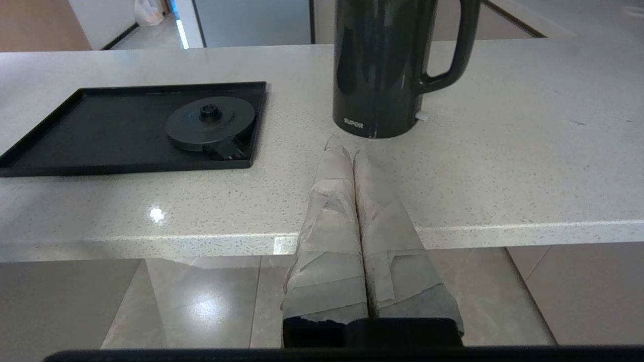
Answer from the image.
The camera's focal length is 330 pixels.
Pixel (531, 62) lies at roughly 66 cm from the camera.
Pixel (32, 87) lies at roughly 59 cm from the camera.
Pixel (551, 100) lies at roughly 56 cm from the camera.
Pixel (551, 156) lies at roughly 45 cm from the camera.
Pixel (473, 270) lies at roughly 128 cm from the camera.
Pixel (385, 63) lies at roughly 40 cm from the camera.
